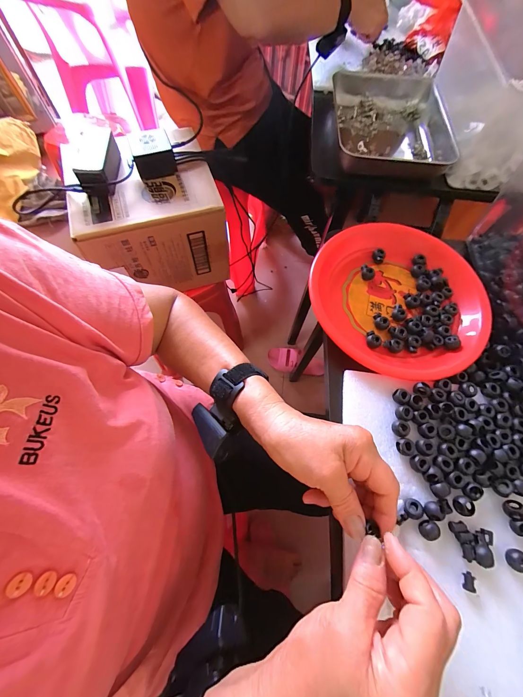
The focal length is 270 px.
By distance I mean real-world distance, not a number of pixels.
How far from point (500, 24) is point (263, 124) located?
0.477 metres

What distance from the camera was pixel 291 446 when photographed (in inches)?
8.77

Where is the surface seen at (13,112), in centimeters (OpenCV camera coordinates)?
(-115.0, -109.5, 124.7)

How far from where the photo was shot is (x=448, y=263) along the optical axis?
1.257ft

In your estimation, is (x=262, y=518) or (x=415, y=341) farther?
(x=262, y=518)

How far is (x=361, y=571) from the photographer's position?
0.646 ft

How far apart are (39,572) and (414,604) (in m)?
0.240

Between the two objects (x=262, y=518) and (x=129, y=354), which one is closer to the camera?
(x=129, y=354)

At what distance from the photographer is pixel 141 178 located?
1.797 feet

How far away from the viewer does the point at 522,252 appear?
14.82 inches

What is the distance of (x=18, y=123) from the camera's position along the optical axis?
1162 millimetres

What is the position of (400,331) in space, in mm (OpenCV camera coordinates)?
(175, -22, 337)

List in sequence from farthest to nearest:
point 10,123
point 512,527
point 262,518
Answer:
point 10,123 → point 262,518 → point 512,527

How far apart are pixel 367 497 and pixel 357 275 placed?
0.277 m

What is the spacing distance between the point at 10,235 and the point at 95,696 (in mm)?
333

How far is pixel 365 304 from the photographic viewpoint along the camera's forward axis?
366 mm

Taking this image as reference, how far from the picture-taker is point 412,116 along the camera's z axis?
1.810 ft

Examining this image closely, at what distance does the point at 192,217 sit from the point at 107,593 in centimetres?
53.9

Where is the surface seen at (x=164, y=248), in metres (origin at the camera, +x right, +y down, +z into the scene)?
(-0.206, -0.211, 0.569)

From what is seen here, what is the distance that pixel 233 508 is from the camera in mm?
453

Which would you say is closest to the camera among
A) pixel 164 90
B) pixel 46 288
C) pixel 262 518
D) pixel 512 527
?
pixel 46 288

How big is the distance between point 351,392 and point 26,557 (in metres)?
0.299

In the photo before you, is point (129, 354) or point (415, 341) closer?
point (129, 354)
